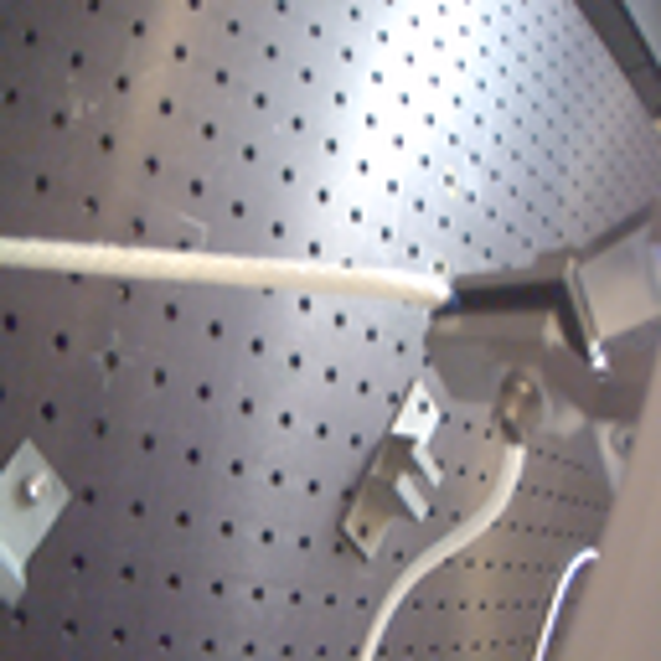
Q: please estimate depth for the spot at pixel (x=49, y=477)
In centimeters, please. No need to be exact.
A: 21 centimeters
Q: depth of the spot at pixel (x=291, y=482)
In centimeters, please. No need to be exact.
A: 30 centimeters
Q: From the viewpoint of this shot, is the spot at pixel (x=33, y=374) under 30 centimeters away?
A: Yes
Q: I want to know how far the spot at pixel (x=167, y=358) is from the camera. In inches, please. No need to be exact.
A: 10 inches
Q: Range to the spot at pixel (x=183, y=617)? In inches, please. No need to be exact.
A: 10 inches
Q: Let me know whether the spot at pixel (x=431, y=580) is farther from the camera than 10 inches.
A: Yes
